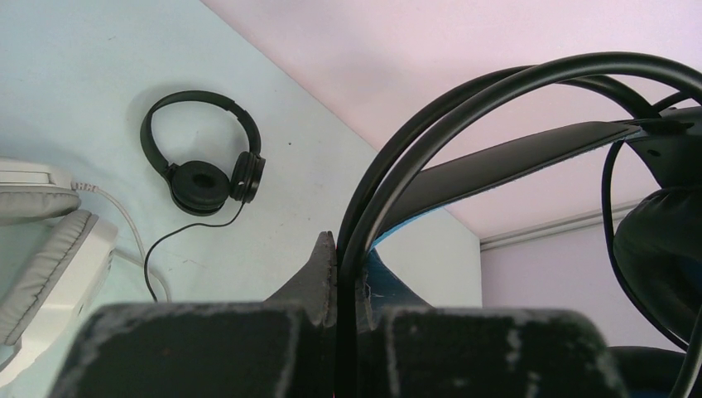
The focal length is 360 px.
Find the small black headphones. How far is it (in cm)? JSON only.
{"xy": [200, 186], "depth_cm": 43.9}
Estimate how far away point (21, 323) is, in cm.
26.1
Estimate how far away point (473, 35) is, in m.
0.556
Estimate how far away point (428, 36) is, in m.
0.570
